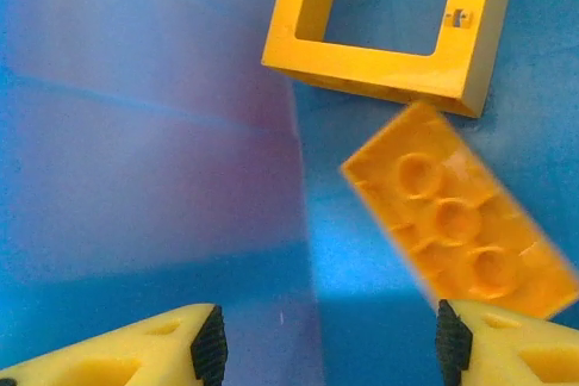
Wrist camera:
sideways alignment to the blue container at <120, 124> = Left by 4.8 cm
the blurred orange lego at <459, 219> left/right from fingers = Right by 3.5 cm
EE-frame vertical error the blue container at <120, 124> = Up by 3.1 cm
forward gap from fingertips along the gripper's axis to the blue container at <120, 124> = 3.0 cm
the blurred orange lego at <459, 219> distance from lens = 12.6 cm
